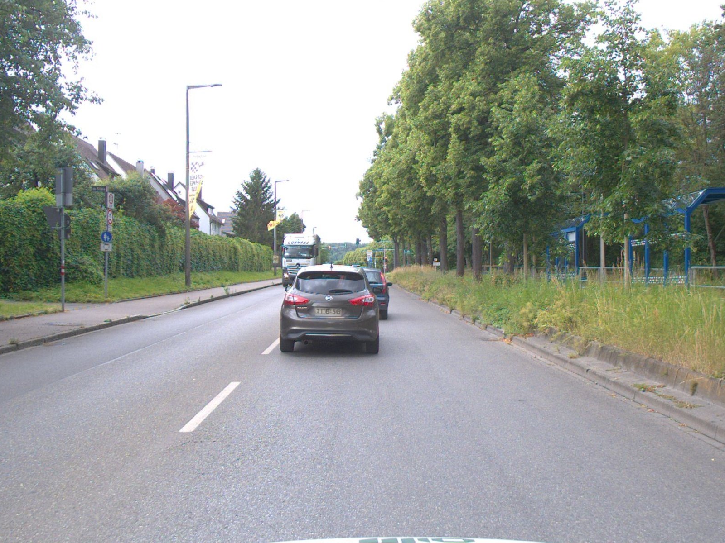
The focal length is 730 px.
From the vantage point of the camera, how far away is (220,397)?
28.3 ft

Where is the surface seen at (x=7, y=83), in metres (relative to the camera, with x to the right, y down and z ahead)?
(-7.27, -3.68, 15.15)

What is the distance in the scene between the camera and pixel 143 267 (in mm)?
37765

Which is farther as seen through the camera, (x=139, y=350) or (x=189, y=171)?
(x=189, y=171)

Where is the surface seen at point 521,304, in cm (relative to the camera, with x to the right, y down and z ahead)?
(359, 71, 1643)

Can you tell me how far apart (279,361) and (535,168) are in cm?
1284

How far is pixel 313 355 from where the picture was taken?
1267cm

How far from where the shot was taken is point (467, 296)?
24.9 meters

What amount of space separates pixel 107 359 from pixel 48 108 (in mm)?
5996

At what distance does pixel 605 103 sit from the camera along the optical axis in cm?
1513

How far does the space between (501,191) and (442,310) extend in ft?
19.6

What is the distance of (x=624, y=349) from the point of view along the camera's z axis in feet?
34.9

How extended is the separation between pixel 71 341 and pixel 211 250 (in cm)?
4147

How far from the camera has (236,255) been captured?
67103 millimetres

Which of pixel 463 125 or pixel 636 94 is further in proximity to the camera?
pixel 463 125

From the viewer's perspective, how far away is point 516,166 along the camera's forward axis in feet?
75.4

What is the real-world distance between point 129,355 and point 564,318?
795 centimetres

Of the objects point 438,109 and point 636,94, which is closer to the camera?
point 636,94

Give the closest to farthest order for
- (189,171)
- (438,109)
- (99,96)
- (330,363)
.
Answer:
(330,363) → (99,96) → (438,109) → (189,171)

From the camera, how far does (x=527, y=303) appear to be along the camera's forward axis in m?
16.1

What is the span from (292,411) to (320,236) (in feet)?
181

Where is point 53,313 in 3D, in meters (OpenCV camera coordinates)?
(-9.15, 1.20, 21.91)

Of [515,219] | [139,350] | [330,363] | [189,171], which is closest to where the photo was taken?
[330,363]
